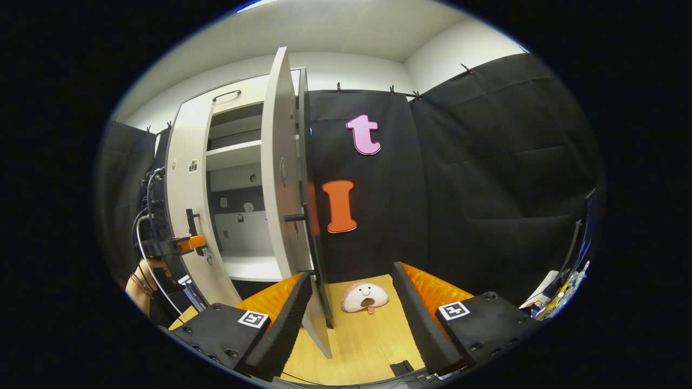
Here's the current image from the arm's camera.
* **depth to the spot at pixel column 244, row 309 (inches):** 2.6
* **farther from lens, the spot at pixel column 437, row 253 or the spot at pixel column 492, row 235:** spot at pixel column 437, row 253
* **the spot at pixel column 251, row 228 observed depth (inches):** 16.4
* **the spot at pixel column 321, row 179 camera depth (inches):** 20.4
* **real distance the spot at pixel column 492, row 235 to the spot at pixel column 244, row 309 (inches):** 22.5
